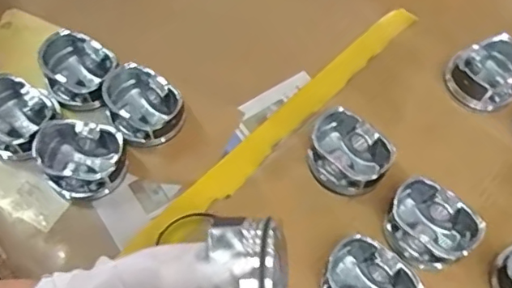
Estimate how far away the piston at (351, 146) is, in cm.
56.4
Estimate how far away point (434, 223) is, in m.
0.50
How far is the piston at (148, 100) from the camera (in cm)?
58.9
